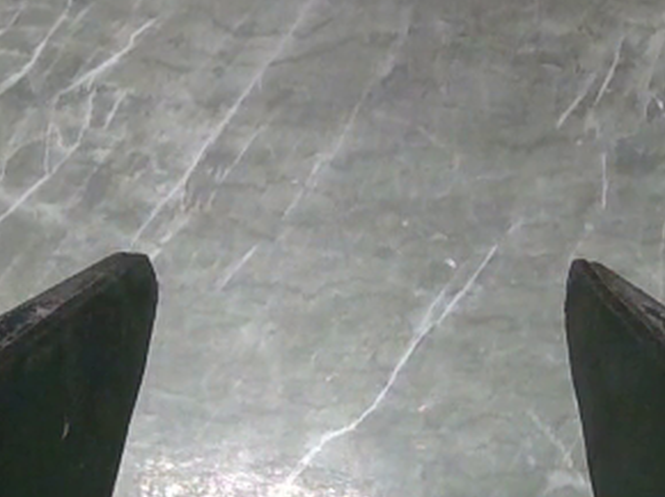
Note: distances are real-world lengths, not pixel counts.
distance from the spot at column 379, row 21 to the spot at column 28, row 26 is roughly 127 mm
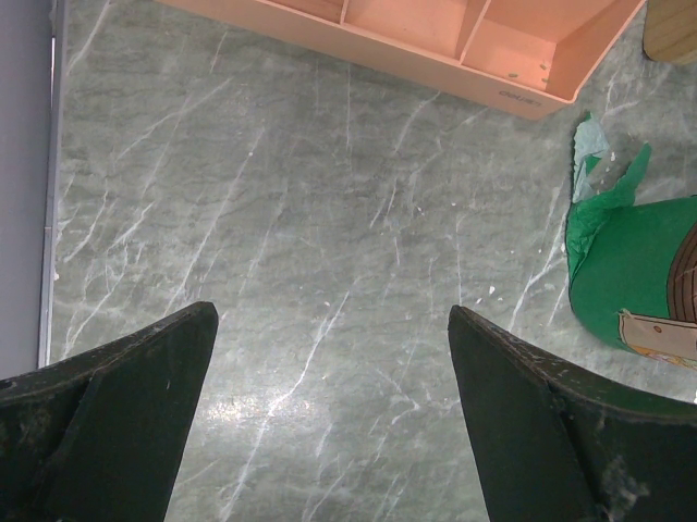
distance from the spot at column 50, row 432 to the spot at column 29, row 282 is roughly 292 mm
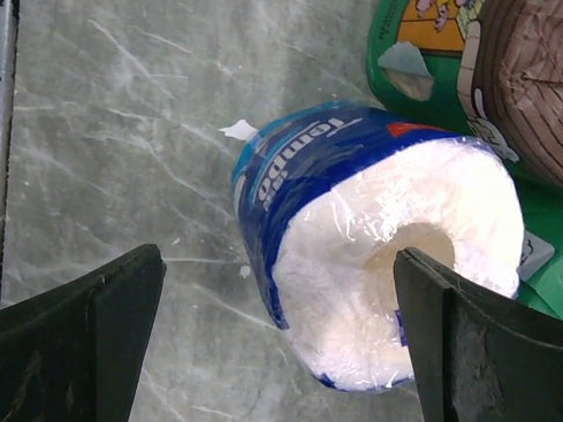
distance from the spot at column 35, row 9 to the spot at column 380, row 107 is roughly 185 mm
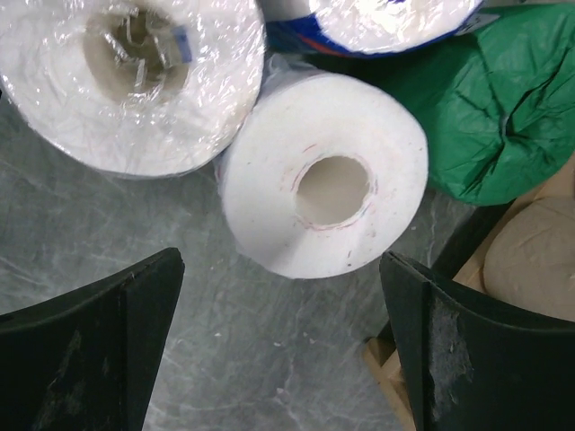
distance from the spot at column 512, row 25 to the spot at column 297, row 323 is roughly 307 mm
